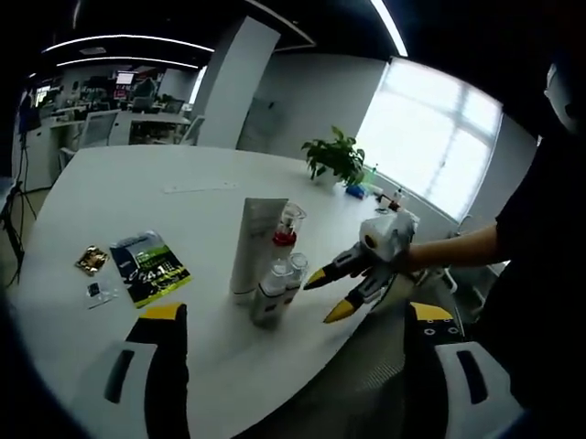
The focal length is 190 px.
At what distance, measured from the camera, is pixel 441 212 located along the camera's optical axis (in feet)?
6.184

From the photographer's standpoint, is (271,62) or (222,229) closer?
(222,229)

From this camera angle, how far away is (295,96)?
2949 millimetres

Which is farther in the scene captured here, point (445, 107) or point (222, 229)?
point (445, 107)

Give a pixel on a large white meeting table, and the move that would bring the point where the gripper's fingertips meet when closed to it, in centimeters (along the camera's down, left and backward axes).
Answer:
(136, 197), offset (-11.2, 43.9, -27.4)

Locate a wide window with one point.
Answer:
(429, 137)

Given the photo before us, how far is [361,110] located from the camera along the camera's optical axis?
2.333 m

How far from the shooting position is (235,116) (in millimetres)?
2722

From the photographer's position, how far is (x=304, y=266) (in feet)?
0.805

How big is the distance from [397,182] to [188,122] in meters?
2.833

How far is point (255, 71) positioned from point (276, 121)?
1.069 m

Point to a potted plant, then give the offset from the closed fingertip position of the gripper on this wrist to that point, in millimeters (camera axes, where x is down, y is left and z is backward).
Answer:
(335, 157), offset (-393, -219, -905)

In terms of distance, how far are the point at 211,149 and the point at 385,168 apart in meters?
2.113

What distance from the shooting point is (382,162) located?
2320mm

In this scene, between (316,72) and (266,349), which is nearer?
(266,349)

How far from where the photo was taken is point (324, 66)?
250.9cm

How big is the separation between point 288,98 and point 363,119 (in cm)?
150.0

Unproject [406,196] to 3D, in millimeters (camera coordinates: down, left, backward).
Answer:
(-286, -1367, -2119)

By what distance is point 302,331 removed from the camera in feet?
0.923

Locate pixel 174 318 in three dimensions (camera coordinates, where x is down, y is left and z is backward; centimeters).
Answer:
(5.3, 6.6, -7.9)
